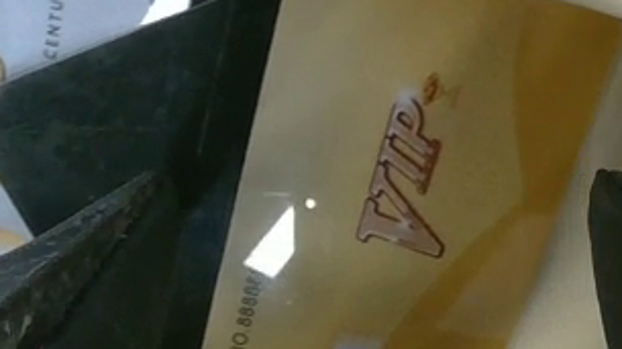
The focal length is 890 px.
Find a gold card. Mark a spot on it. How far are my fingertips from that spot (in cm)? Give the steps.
Where the fingertips would meet: at (383, 187), depth ≈ 14.9 cm
Gold card: at (439, 70), depth ≈ 14.2 cm
Ahead = object depth - fingertip depth = 14.2 - 14.9 = -0.7 cm
Right of the fingertips ≈ 0.9 cm
Down from the fingertips ≈ -2.0 cm
Distance = √(ahead² + right² + down²) = √((-0.7)² + 0.9² + (-2.0)²) = 2.3 cm
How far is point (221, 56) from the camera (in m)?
0.143
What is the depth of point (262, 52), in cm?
14.3
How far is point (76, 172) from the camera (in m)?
0.151
